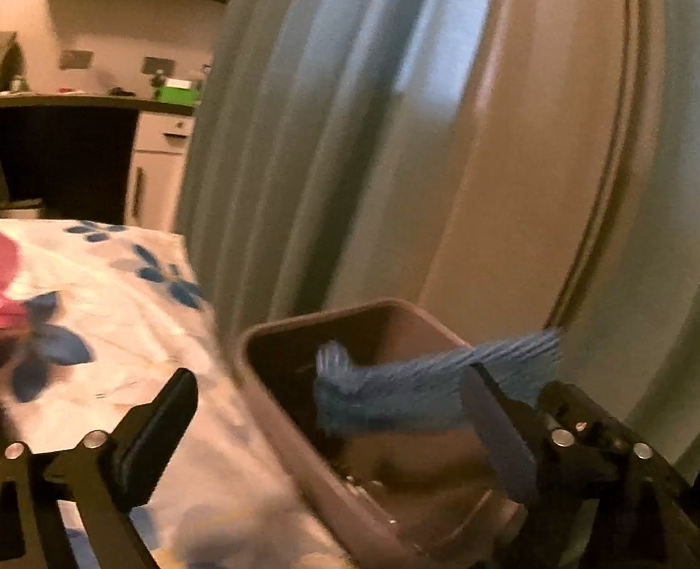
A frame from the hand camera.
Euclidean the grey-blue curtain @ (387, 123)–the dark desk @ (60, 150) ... 129 cm
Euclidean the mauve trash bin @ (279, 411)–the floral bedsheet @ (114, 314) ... 15 cm
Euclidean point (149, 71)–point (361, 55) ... 140 cm
